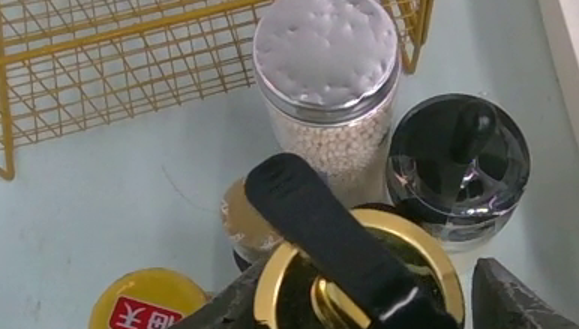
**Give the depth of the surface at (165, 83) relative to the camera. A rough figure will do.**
It's about 42 cm away.

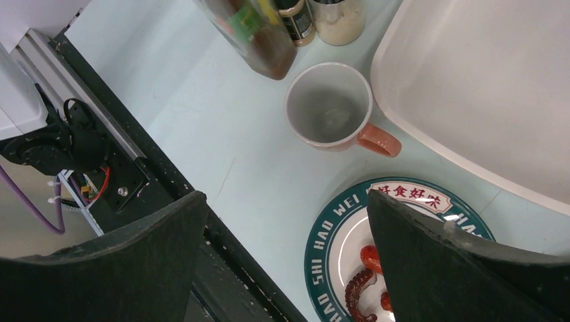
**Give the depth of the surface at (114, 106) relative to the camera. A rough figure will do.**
It's about 47 cm away.

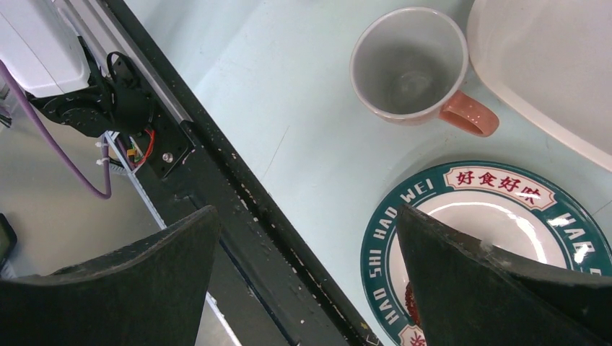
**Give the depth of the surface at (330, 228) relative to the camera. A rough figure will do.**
It's about 35 cm away.

